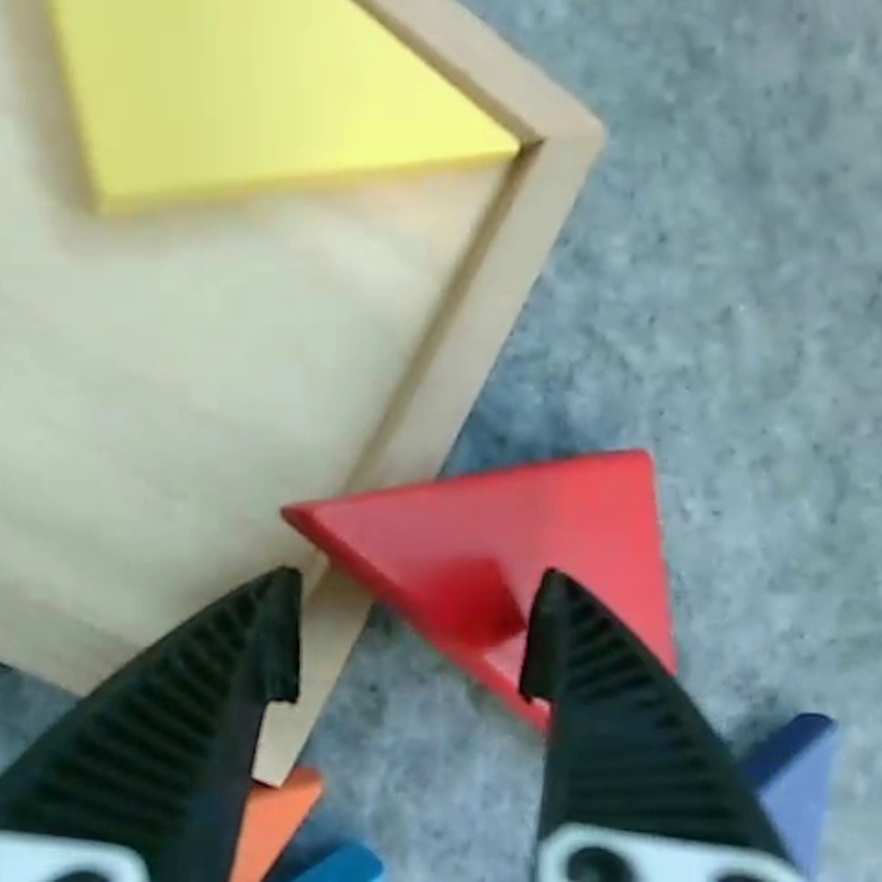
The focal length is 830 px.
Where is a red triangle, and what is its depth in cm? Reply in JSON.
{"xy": [520, 541], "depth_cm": 12.5}
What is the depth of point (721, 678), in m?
0.156
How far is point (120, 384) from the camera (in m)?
0.119
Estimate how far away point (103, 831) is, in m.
0.077
